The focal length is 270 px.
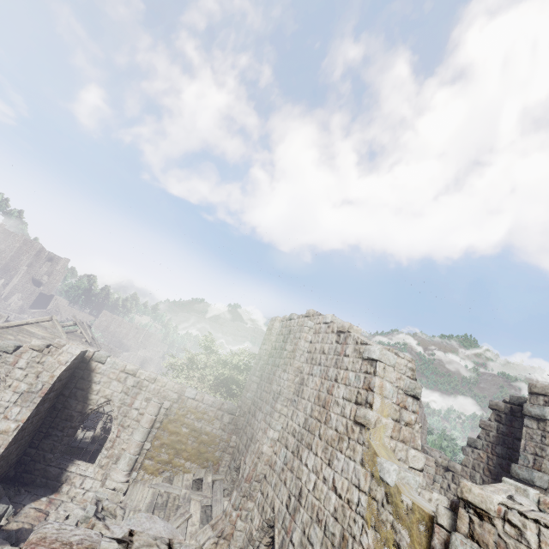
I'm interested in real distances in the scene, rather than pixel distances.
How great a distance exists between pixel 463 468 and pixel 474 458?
0.78 metres

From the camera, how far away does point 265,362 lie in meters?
17.2

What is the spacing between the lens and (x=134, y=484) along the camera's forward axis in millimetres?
13609

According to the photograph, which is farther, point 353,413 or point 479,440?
point 479,440

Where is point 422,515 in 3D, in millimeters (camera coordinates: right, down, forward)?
(2874, 4691, 5332)

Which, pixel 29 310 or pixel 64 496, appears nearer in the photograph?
pixel 64 496

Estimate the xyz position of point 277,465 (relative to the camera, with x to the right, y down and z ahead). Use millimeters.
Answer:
(117, 7420, 10672)

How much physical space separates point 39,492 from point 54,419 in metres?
2.92

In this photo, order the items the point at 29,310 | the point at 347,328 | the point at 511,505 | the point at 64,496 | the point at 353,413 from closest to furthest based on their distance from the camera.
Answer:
the point at 511,505
the point at 353,413
the point at 347,328
the point at 64,496
the point at 29,310

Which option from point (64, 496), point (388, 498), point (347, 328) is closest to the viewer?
point (388, 498)

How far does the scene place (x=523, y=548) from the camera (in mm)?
3758

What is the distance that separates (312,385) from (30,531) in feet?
38.5

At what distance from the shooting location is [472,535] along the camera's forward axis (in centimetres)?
430

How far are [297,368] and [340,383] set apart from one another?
329cm

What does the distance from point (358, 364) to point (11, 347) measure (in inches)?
629

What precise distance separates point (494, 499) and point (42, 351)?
17.6m

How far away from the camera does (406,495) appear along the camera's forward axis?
19.1 ft

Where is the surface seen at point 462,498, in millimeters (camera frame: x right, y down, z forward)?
(3154, 3757, 4598)

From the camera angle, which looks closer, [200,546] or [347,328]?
[200,546]

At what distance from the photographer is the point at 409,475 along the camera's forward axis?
632cm

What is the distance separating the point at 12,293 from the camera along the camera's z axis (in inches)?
2928

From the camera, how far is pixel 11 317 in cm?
6384

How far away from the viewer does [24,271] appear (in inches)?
2995
